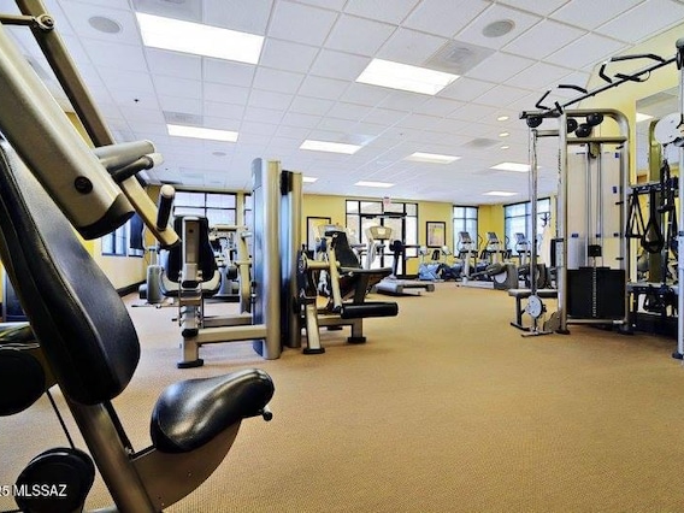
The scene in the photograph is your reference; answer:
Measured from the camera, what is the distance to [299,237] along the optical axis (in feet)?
11.3

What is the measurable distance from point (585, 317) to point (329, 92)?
4.17 meters

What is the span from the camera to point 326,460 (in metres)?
1.53

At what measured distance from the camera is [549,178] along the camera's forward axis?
10726 millimetres

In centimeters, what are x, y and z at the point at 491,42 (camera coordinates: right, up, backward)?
(158, 224, -404)

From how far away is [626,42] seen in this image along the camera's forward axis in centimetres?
405

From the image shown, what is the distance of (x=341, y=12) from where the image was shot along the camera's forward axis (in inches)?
141

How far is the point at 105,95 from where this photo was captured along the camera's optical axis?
5.31 meters

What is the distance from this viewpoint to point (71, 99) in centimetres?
93

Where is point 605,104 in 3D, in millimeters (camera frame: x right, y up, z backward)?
(3637, 2105, -5294)

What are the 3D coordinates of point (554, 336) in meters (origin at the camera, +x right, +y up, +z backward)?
(2.15, -0.81, -3.88)

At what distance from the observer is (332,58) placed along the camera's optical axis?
439cm

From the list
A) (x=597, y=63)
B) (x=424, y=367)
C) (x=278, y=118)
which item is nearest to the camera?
(x=424, y=367)

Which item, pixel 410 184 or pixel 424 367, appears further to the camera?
pixel 410 184

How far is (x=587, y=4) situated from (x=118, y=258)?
8410 mm

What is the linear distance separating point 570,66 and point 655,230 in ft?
7.03

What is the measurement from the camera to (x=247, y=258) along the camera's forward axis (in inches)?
174

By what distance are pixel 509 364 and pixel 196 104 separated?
5333mm

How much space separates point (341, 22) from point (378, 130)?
3216 mm

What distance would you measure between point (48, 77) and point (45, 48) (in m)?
5.22

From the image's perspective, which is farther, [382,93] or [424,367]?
[382,93]

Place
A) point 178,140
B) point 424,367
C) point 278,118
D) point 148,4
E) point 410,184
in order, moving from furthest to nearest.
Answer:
point 410,184 > point 178,140 > point 278,118 > point 148,4 > point 424,367

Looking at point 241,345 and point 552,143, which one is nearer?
point 241,345
